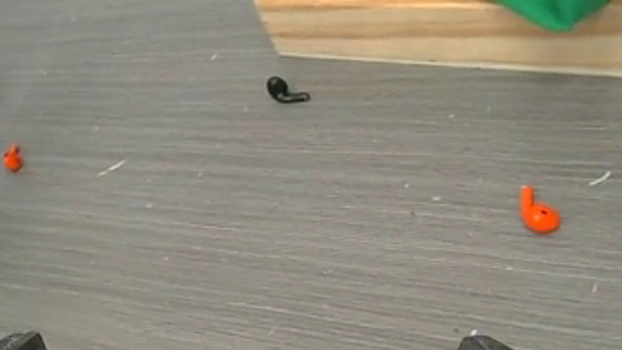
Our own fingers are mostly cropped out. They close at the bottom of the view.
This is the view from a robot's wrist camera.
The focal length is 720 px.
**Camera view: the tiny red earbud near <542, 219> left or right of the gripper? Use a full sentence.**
To grasp the tiny red earbud near <542, 219>, the jaws have to slide right.

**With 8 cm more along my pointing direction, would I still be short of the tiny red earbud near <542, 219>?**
yep

